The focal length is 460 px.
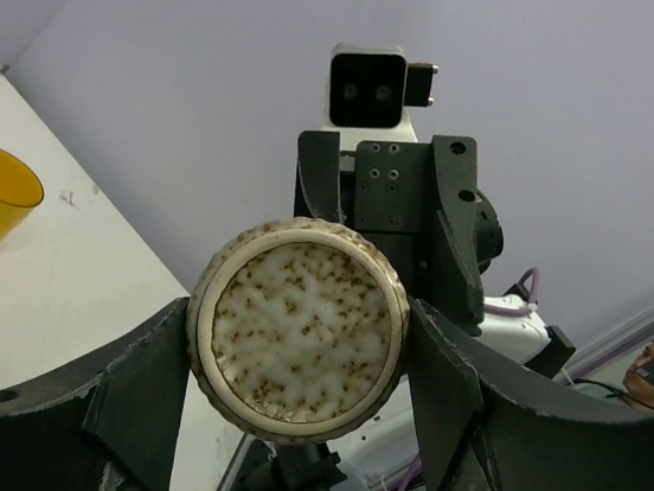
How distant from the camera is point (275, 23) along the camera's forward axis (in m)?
0.74

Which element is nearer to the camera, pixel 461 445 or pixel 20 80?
pixel 461 445

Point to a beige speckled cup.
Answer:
[297,330]

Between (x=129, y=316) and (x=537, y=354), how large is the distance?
1.719 ft

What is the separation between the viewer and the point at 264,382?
128mm

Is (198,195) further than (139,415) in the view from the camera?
Yes

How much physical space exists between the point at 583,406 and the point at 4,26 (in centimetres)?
93.5

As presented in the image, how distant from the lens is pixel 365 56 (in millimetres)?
248

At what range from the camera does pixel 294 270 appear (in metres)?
0.13

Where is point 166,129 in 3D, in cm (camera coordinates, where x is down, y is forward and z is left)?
(-20.0, 80.2, 27.9)

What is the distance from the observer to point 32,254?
1.866 feet

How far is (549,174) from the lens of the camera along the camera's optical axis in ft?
2.40

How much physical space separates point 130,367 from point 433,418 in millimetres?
67

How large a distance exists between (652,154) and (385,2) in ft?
1.54

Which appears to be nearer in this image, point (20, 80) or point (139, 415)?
point (139, 415)

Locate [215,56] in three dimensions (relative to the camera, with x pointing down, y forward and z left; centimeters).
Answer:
(-31.3, 76.8, 18.6)

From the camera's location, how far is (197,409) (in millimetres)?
632

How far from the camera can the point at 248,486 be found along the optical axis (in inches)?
22.46
